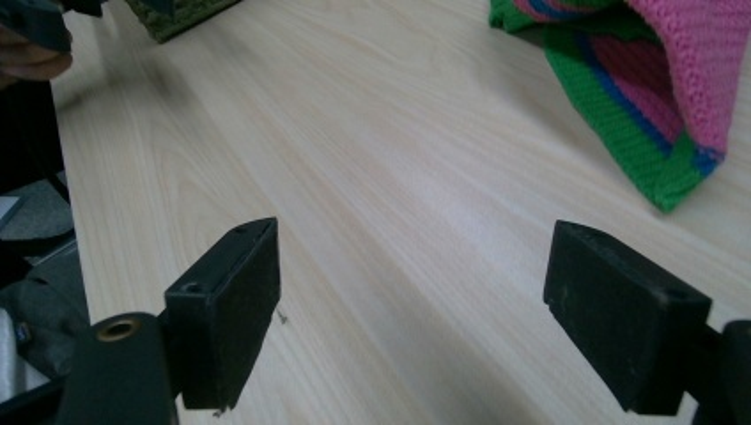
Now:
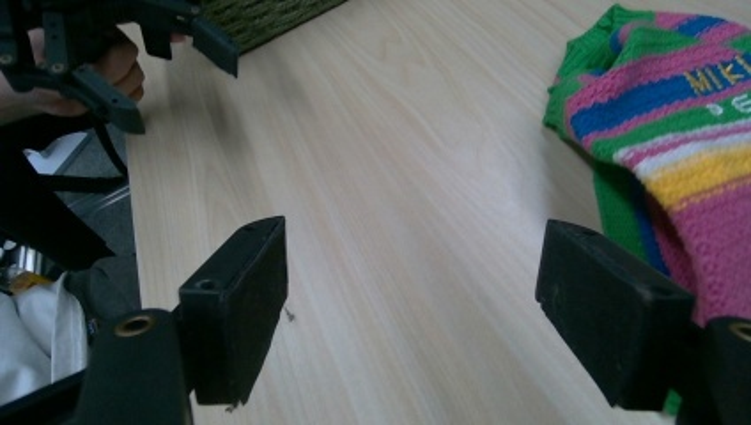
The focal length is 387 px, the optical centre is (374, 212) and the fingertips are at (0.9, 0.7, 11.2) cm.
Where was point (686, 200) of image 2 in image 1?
out of view
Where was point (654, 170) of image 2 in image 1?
out of view
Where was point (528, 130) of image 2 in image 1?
[476, 33]
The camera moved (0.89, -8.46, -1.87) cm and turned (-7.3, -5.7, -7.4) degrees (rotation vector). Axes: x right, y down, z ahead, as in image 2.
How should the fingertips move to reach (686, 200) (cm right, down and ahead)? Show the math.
Same point in image 1: out of view, so can't triangulate
Depth ≈ 14.2 cm
Right of the camera ≈ 11.6 cm
Down from the camera ≈ -0.4 cm
Offset = (right, down, depth) - fingertips = (11.6, -0.4, 14.2) - (0.9, 0.7, 11.2) = (10.7, -1.1, 3.0) cm
If I closed now, would that point be between the fingertips? no
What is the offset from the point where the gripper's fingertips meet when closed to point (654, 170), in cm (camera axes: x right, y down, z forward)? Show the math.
Same point in image 1: out of view, so can't triangulate
Depth ≈ 14.8 cm
Right of the camera = (x - centre x) × depth / focal length = (654 - 374) × 14.8 / 387 = 10.7 cm
Down from the camera = (y - centre y) × depth / focal length = (170 - 212) × 14.8 / 387 = -1.6 cm
Offset = (right, down, depth) - fingertips = (10.7, -1.6, 14.8) - (0.9, 0.7, 11.2) = (9.8, -2.3, 3.6) cm
If I closed now, would that point be between the fingertips? no
